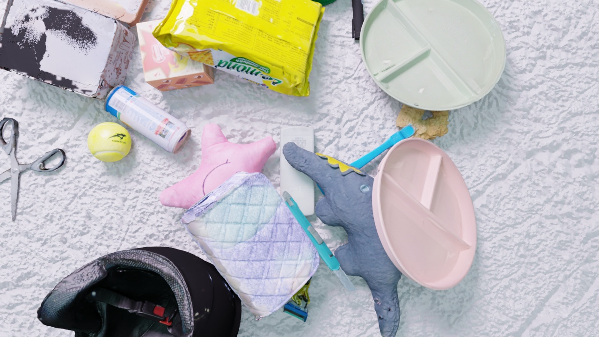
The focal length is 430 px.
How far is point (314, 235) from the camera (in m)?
0.673
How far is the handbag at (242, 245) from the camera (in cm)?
63.6
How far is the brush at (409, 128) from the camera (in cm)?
70.6
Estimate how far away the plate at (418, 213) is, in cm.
65.0
